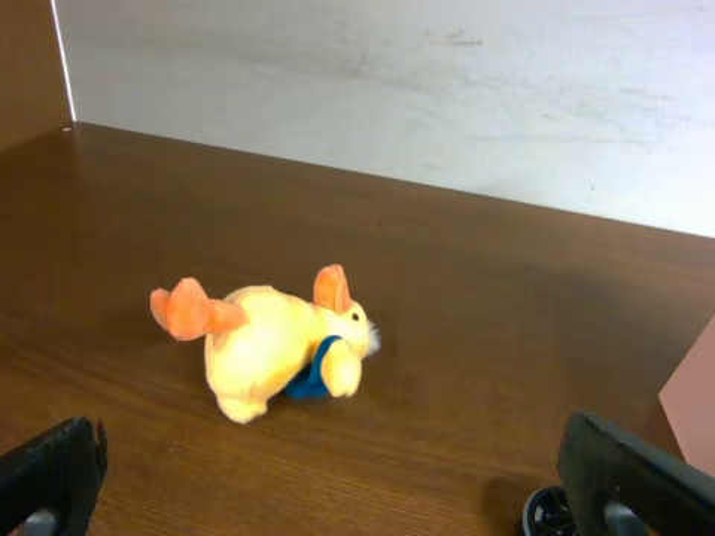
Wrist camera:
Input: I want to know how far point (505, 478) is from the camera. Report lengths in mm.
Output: Close to 280 millimeters.
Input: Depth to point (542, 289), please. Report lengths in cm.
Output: 45.2 centimeters.
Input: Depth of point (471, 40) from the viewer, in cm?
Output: Depth: 53.5 centimeters.
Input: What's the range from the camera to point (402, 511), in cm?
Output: Approximately 25.6 centimeters.
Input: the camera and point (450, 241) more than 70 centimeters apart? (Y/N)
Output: N.
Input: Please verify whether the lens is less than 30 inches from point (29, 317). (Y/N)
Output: Y.
